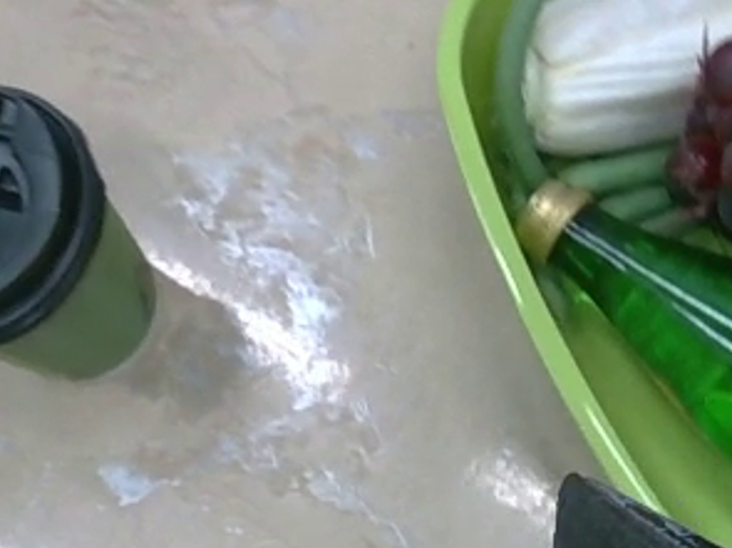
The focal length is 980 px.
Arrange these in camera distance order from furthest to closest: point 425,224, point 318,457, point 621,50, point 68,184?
point 425,224 > point 318,457 > point 621,50 > point 68,184

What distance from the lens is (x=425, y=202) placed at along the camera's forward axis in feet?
1.333

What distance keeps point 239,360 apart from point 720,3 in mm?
215

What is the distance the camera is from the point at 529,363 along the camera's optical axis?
0.377m

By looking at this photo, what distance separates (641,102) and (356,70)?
13.3 cm

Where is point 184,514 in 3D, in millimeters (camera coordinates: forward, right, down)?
(374, -71, 95)

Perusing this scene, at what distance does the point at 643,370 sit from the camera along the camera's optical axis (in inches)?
14.16

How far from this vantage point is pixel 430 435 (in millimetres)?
372

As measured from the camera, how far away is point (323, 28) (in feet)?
1.451

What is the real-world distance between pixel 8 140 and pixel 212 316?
125mm

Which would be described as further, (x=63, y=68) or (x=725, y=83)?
(x=63, y=68)

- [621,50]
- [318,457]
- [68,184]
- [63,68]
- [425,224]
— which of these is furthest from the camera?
[63,68]

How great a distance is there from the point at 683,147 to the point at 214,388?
0.194 metres

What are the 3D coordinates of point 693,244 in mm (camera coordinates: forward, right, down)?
(354, 113, -9)

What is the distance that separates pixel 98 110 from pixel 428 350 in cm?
18.9

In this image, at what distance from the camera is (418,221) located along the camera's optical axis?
1.324 feet

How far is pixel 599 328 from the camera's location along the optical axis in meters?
0.366

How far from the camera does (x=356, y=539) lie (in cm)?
36.2

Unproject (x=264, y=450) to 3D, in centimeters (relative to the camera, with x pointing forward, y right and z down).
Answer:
(37.9, -4.0, 6.9)

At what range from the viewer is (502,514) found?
0.358 m

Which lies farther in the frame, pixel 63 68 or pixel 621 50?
pixel 63 68

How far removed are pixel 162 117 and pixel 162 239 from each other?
0.059 m

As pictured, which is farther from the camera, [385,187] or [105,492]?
[385,187]
